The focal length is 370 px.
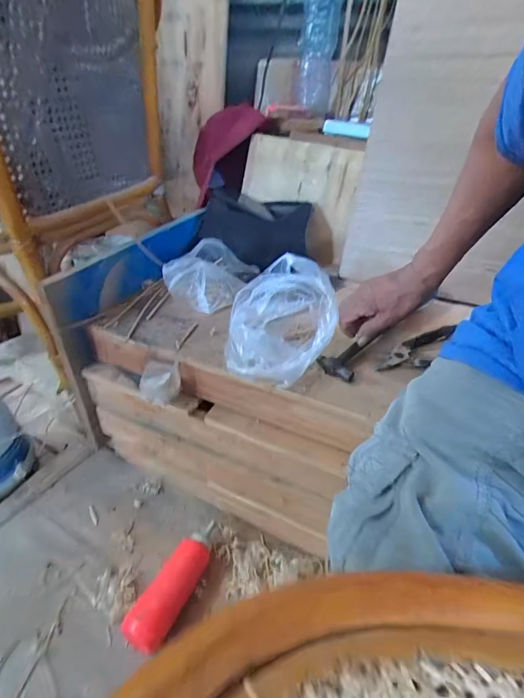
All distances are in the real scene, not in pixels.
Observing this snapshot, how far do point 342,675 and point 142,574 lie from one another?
0.485 metres

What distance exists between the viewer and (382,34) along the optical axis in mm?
774

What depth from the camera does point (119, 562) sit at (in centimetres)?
57.3

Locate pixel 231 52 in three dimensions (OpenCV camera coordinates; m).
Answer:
(-0.071, -0.686, 0.856)

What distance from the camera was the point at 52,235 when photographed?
0.664m

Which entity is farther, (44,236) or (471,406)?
(44,236)

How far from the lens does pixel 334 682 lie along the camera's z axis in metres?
0.164

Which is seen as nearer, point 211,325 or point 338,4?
point 211,325

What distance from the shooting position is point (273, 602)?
179mm

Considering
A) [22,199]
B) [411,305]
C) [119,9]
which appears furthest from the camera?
[22,199]

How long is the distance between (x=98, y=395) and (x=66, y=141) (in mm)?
952

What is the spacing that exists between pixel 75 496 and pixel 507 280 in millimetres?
714

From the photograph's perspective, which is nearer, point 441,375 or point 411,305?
point 441,375

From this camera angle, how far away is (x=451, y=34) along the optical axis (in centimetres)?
58.3

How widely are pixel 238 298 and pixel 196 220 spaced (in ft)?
0.986

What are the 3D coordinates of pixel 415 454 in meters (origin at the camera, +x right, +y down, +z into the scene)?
(0.121, 0.083, 0.293)

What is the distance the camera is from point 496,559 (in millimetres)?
243

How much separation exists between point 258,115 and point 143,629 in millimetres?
915

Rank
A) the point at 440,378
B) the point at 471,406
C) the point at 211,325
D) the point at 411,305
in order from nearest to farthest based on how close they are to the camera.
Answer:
the point at 471,406
the point at 440,378
the point at 411,305
the point at 211,325

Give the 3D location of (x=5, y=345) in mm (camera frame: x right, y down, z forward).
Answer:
(-720, -10, 1041)

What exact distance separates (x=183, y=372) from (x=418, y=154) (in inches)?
21.32

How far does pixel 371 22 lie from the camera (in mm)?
772

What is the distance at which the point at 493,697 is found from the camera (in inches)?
6.67
